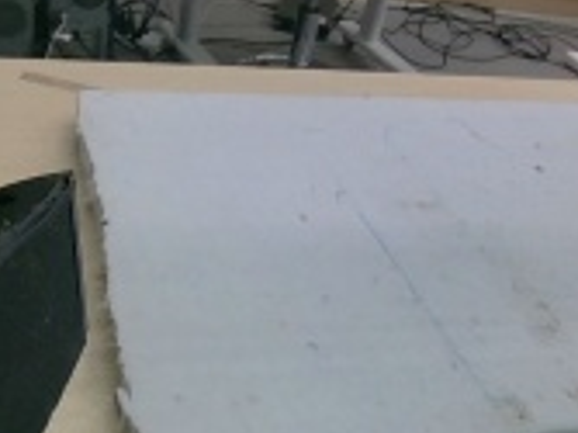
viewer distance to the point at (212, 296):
31.4 cm.
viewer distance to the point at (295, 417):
26.9 cm.
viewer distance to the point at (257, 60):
206.7 cm.
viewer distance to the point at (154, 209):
35.7 cm.
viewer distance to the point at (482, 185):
43.9 cm.
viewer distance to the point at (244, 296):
31.8 cm.
